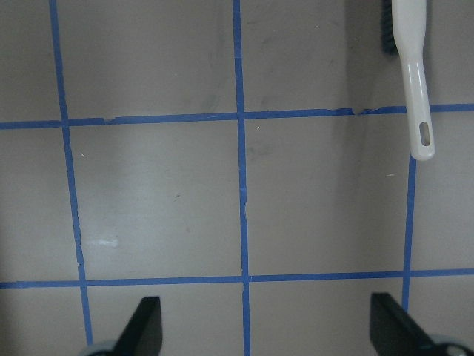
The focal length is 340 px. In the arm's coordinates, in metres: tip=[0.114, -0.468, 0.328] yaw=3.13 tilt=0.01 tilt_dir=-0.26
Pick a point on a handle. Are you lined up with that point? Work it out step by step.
Handle: at (422, 139)
Where the gripper would land: (250, 196)
Offset right in the image: about 0.195 m
Offset up in the image: about 0.075 m
Image right, in the arm's axes = (cos(yaw), sin(yaw)) = (cos(3.13), sin(3.13)) = (-1.000, 0.012)
Image up, in the arm's axes = (-sin(yaw), cos(yaw)) = (-0.012, -1.000)
Move = offset right * image right + offset up * image up = 0.195 * (-1.000, 0.012) + 0.075 * (-0.012, -1.000) = (-0.196, -0.073) m
New position = tip + move = (0.114, -0.468) + (-0.196, -0.073) = (-0.082, -0.541) m
Length of the move = sqrt((-0.196)^2 + (-0.073)^2) = 0.209 m
Lined up (within 0.02 m)? 0.209 >= 0.02, so no
